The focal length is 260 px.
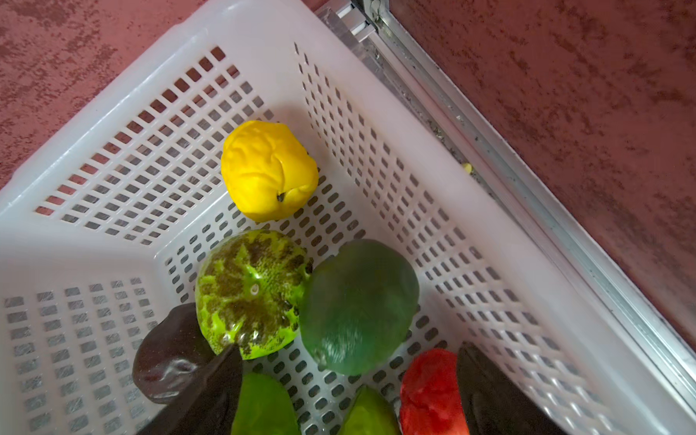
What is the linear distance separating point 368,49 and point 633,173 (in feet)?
0.836

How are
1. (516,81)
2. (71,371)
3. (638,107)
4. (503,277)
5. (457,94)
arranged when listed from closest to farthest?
(503,277), (638,107), (71,371), (516,81), (457,94)

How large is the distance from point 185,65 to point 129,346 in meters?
0.194

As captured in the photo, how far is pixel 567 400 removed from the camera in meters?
0.119

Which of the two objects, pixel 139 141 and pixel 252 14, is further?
pixel 139 141

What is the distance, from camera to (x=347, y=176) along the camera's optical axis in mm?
216

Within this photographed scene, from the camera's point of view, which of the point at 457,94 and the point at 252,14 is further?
the point at 457,94

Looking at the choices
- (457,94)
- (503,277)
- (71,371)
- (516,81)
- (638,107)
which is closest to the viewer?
(503,277)

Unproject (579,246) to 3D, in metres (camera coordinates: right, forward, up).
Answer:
(0.207, 0.236, -0.024)

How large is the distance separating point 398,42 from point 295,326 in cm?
30.9

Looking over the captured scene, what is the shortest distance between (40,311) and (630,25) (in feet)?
1.223

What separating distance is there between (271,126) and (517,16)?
181 millimetres

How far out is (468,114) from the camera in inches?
10.81

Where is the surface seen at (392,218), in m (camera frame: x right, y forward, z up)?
(0.031, 0.186, -0.001)

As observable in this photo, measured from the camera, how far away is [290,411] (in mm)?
177

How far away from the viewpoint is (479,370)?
0.081 m

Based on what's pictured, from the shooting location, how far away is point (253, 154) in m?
0.170

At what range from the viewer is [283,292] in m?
0.158

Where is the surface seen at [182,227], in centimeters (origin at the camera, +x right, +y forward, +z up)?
(-15.5, 24.4, -0.8)

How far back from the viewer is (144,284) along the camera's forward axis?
0.762 ft

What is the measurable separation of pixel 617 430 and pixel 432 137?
0.409ft

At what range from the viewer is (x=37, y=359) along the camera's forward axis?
0.158 meters
